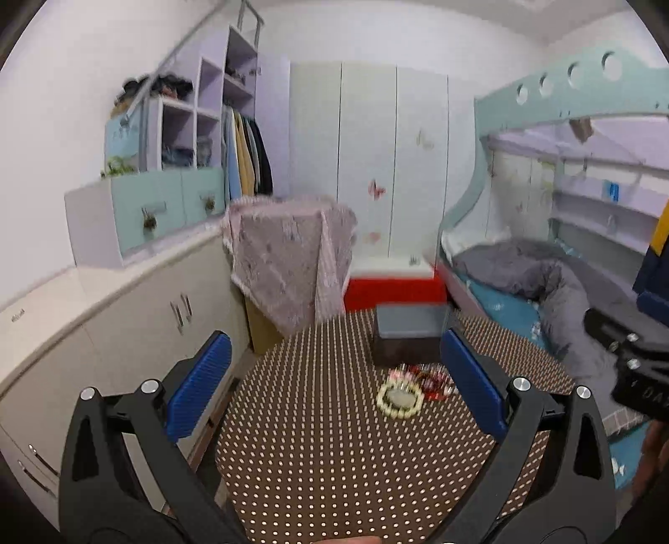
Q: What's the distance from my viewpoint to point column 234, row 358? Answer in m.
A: 1.174 m.
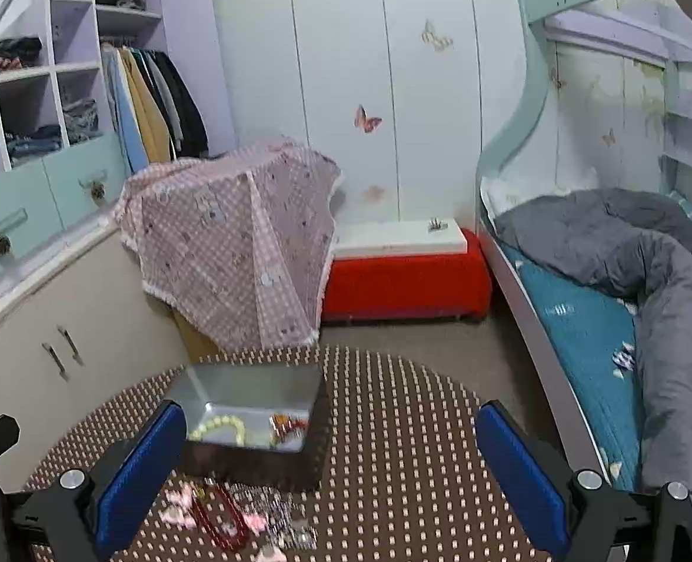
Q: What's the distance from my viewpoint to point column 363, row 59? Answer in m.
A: 1.364 m.
